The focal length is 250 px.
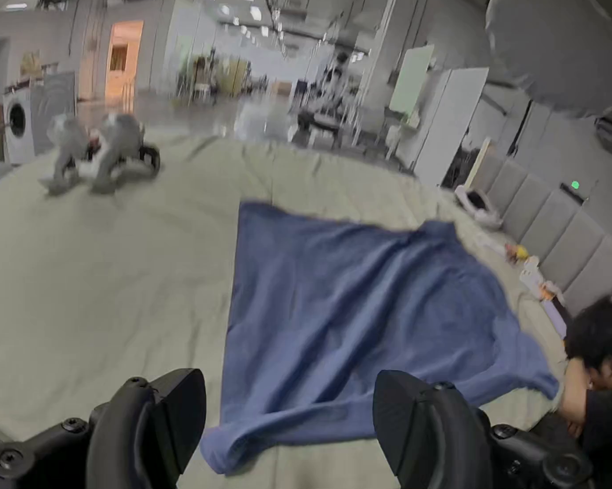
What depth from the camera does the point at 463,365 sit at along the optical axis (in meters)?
0.306

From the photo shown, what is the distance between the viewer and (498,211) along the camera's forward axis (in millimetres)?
1000

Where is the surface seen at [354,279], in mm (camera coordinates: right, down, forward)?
(78, 56, 395)

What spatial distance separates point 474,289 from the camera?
0.501 meters

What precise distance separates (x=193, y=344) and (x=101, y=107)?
5.935m

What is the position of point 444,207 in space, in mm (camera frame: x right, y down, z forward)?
(584, -164, 961)

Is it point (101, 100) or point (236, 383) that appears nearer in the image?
point (236, 383)

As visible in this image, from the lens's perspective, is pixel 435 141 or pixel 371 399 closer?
pixel 371 399

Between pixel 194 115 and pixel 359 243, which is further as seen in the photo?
pixel 194 115

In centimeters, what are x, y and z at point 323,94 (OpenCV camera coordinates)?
(31.6, -245.0, 366.1)

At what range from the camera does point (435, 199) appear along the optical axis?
1.002 meters

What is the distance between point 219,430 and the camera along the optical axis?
0.168m

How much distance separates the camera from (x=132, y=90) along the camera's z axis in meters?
4.588

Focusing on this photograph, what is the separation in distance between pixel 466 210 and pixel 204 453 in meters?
1.239

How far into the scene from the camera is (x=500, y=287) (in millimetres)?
551

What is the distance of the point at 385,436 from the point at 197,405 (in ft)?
0.268

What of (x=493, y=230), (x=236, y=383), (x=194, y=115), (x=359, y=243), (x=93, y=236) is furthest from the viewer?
(x=194, y=115)

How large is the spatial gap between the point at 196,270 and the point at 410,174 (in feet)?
12.575

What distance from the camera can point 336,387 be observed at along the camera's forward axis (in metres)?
0.237

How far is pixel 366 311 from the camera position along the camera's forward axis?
0.346 m

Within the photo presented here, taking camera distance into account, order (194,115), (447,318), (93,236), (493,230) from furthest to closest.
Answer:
(194,115)
(493,230)
(447,318)
(93,236)

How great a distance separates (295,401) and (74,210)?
1.651 ft

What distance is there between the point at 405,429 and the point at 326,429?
164 mm
